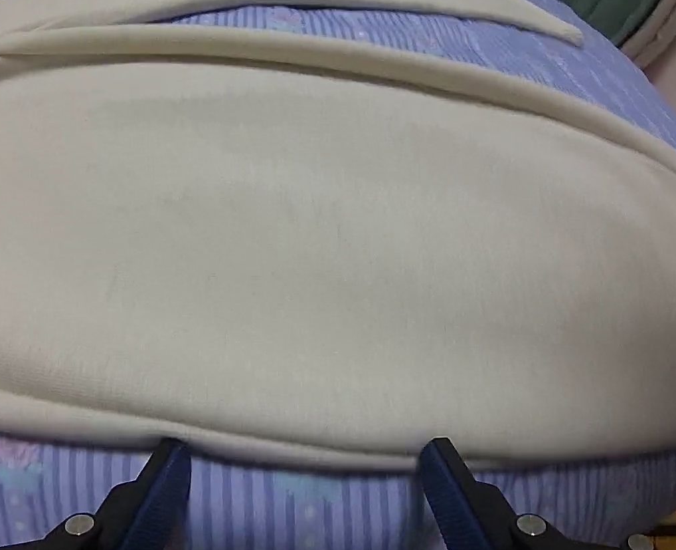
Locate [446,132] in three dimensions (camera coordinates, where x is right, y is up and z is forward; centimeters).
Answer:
(5.9, 7.9, 20.9)

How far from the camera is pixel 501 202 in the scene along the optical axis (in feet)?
0.62

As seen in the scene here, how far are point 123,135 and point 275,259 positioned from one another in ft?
0.35

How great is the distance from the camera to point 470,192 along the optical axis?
187mm

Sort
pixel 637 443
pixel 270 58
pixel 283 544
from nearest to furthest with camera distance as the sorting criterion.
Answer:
pixel 283 544 < pixel 637 443 < pixel 270 58

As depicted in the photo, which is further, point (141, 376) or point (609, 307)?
point (609, 307)

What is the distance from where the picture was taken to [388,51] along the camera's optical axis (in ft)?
0.71

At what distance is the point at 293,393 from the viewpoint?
121mm

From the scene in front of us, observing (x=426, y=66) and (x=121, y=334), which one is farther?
(x=426, y=66)

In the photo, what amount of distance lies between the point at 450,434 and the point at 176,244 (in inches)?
4.66

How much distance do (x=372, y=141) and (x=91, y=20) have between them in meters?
0.24

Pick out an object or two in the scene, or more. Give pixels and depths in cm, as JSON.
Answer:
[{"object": "purple striped floral cover", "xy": [244, 526], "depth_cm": 11.1}]

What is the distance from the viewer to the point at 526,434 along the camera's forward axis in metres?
0.13

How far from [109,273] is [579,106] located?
30.7cm

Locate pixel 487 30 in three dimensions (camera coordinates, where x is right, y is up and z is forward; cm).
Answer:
(14.9, 24.7, 33.5)

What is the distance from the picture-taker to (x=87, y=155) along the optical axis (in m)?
0.16

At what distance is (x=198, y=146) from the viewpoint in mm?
173

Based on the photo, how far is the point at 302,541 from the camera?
114 mm
